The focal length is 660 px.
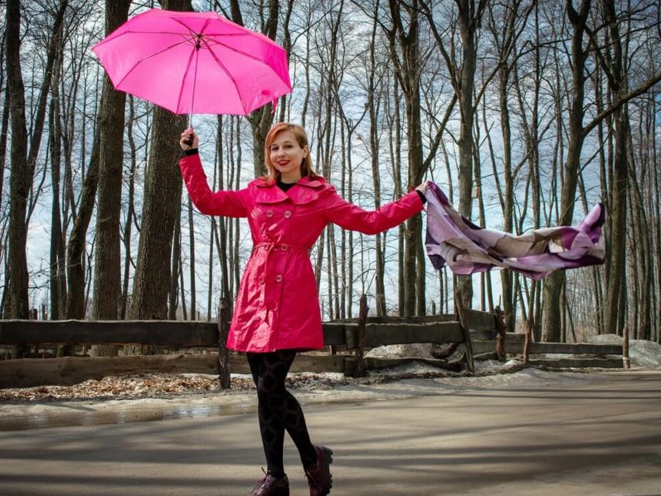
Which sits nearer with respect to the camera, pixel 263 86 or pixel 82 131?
pixel 263 86

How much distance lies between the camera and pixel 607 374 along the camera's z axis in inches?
655

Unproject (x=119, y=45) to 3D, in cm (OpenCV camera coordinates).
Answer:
(-137, -131, 423)

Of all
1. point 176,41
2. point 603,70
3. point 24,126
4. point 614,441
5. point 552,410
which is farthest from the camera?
point 603,70

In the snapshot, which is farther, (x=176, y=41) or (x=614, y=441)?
(x=614, y=441)

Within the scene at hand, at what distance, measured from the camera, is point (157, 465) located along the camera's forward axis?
4.46 m

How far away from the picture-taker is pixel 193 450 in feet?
16.6

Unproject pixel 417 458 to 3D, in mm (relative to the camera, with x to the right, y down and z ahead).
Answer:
(623, 1512, 4761)

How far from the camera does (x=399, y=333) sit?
505 inches

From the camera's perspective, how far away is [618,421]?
661cm

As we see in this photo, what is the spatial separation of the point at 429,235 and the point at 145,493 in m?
2.38

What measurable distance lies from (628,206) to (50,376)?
31593 millimetres

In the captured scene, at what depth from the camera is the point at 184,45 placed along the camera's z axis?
417 cm

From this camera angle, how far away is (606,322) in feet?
80.5

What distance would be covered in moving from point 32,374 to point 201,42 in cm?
631

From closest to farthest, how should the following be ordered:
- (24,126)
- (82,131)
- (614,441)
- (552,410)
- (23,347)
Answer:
(614,441) < (552,410) < (23,347) < (24,126) < (82,131)

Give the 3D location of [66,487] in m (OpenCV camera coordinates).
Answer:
(-1.57, 1.42, 3.81)

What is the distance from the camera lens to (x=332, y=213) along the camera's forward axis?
3784 mm

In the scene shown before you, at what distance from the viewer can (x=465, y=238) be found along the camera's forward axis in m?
4.38

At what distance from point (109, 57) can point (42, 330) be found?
556 centimetres

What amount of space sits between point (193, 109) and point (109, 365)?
240 inches

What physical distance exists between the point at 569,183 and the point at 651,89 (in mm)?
10492

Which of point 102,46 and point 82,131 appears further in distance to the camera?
point 82,131
